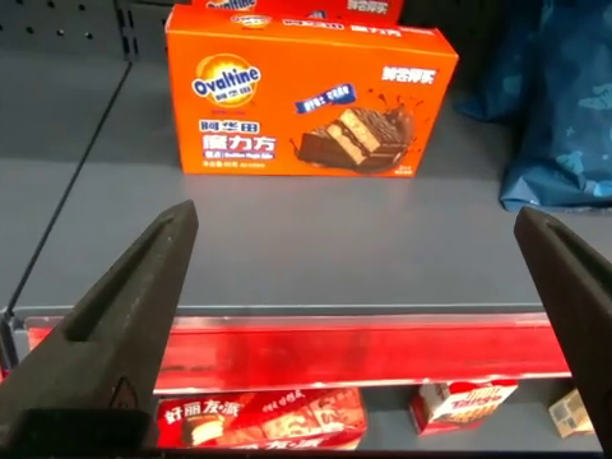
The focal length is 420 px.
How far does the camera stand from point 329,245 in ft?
0.894

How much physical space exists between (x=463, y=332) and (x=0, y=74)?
0.422 m

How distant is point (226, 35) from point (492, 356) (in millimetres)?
248

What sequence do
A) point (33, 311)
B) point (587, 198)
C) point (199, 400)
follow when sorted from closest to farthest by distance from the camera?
point (33, 311), point (587, 198), point (199, 400)

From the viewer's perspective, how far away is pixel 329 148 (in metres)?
0.303

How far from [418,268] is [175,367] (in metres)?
0.156

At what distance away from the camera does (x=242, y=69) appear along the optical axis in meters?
0.254

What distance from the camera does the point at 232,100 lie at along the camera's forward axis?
10.53 inches

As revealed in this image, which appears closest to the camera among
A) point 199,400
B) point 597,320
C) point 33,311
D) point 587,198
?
point 597,320

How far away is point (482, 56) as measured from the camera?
44.0 cm

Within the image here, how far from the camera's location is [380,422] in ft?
1.991

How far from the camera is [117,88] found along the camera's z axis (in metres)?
0.376

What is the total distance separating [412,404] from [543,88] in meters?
0.477

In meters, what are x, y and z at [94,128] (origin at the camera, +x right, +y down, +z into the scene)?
(-0.163, -0.079, 0.333)

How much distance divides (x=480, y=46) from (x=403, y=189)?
0.227 metres

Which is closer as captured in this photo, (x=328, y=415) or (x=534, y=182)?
(x=534, y=182)

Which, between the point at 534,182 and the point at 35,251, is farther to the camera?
the point at 534,182

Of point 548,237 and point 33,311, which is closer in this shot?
point 548,237

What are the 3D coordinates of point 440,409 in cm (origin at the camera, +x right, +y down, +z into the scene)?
(17.8, 23.9, 54.4)

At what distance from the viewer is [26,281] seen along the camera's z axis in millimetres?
235

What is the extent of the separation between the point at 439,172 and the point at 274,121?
146mm

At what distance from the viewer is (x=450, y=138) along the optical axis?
0.382 m

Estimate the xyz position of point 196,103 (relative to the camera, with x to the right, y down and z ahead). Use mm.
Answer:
(-68, -79, 267)
